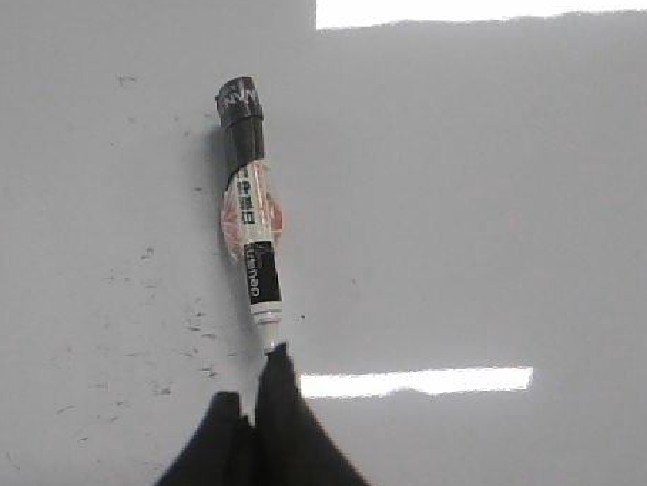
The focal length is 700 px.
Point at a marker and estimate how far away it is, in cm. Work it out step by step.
Pixel: (251, 214)
Edges: (245, 77), (256, 327)
Apparent size = √((256 - 245)² + (327 - 77)²) = 250 px
Physical size ≈ 11.8 cm
Depth = focal length · physical size / apparent size = 700 · 11.8 / 250 = 33.0 cm
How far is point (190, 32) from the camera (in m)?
0.36
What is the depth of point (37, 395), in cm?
32.9
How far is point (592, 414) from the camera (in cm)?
33.1
